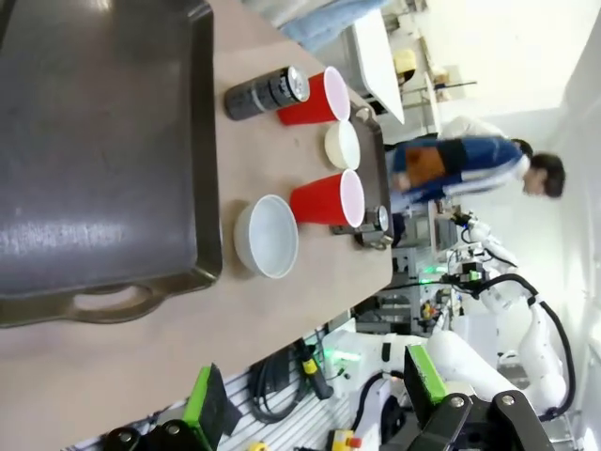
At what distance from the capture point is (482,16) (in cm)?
336.1

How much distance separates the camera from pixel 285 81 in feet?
1.30

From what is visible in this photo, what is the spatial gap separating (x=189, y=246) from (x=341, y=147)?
1.371ft

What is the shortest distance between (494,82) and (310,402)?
413.6cm

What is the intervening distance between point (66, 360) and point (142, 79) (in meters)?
0.30

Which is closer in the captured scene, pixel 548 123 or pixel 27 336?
pixel 27 336

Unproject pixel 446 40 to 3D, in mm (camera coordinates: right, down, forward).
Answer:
(1900, -2463, 3665)

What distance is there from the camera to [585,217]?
9.194ft

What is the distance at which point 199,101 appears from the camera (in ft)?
1.29

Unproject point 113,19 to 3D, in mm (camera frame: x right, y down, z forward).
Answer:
(-206, -233, 284)

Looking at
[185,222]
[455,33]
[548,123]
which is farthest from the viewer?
[455,33]

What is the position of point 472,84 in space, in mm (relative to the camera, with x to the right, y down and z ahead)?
(2113, -1793, 3537)

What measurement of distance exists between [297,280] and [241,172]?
0.704 ft

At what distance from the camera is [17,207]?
20.8 cm

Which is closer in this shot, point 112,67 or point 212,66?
point 112,67

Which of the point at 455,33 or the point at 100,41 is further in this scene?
the point at 455,33

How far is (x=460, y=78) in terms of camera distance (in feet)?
11.85

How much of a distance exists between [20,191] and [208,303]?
25.2cm

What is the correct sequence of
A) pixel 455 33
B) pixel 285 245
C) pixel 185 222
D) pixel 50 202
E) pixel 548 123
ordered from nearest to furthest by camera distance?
1. pixel 50 202
2. pixel 185 222
3. pixel 285 245
4. pixel 548 123
5. pixel 455 33

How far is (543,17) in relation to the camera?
2879 mm

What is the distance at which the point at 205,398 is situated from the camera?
0.343 feet

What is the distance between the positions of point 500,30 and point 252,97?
14.849 feet

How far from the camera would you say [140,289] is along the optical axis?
0.31 m
